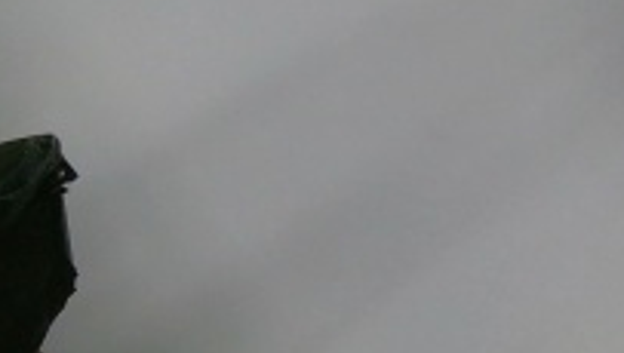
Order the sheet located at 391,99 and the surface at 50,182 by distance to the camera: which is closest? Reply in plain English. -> The surface at 50,182 is nearer the lens.
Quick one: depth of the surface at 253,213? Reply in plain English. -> I'd say 27.2 cm.
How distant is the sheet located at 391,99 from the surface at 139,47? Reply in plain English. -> Roughly 11.4 cm.
